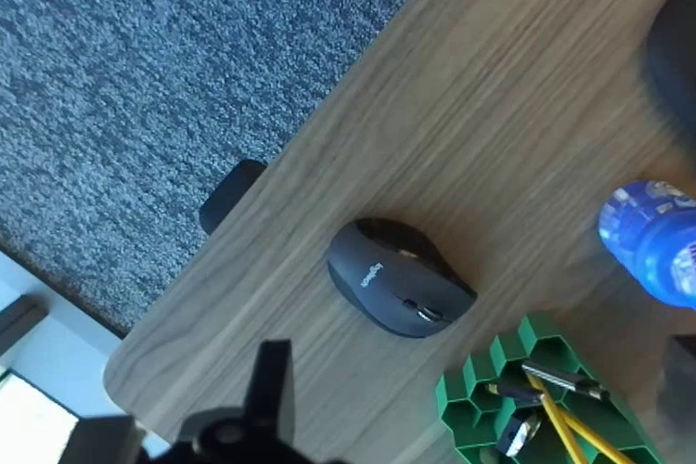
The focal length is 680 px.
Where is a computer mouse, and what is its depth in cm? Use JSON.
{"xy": [393, 277], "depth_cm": 45.0}
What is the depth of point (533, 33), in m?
0.42
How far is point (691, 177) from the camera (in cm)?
44.9
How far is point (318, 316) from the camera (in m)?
0.51
